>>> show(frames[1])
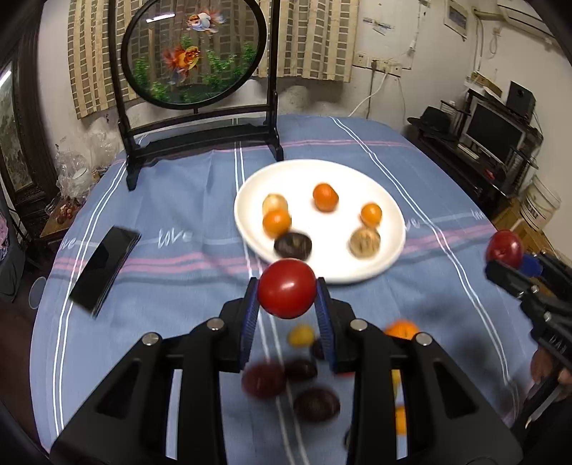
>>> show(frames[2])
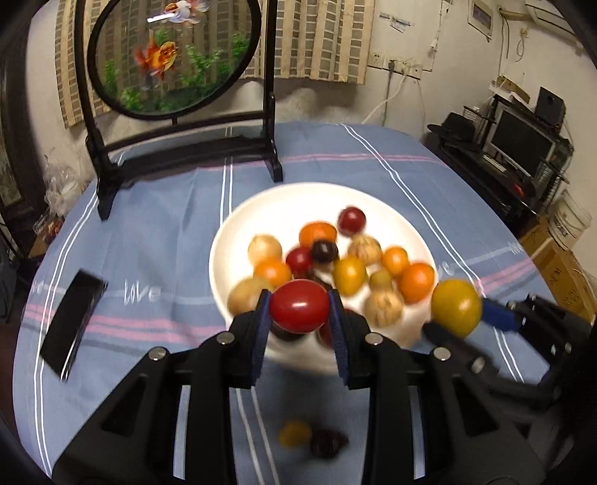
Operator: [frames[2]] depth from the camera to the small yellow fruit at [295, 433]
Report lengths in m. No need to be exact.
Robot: 0.13m
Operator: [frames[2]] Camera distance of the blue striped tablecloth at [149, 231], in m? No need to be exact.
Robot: 0.28m
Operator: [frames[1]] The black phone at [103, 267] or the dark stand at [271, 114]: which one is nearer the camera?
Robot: the black phone
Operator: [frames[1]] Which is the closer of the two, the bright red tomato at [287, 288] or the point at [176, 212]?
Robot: the bright red tomato at [287, 288]
